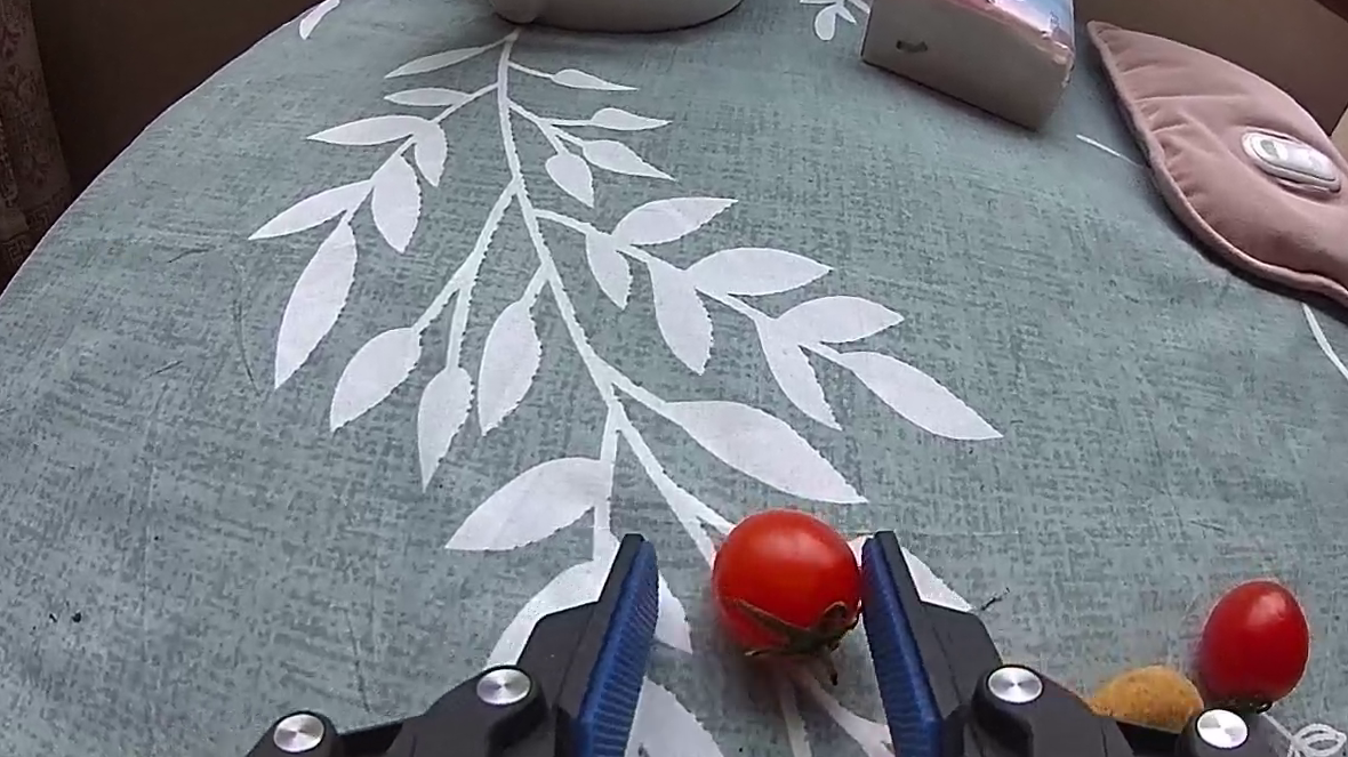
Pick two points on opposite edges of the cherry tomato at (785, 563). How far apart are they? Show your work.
Physical span ≈ 2.6 cm
Edges: (785, 509), (785, 654)
Span in the image = 654 − 509 = 145 px
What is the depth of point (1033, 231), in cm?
21.9
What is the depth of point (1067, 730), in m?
0.068
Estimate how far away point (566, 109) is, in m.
0.223
